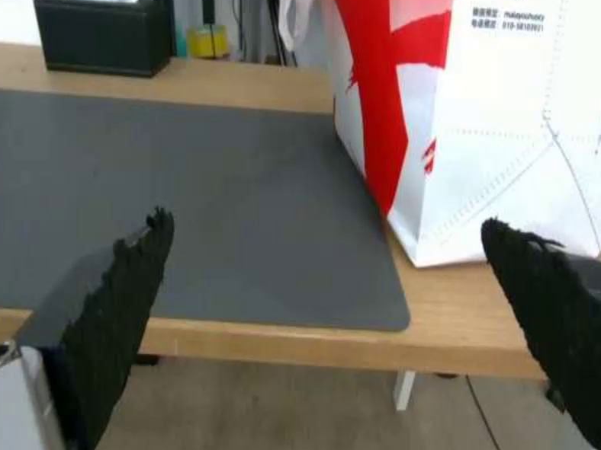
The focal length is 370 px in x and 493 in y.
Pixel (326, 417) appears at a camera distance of 126.4 centimeters.
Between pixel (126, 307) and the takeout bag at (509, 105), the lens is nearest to pixel (126, 307).
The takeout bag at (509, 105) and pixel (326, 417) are 113.1 centimeters apart.
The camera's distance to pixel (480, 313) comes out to 30.2 centimeters.
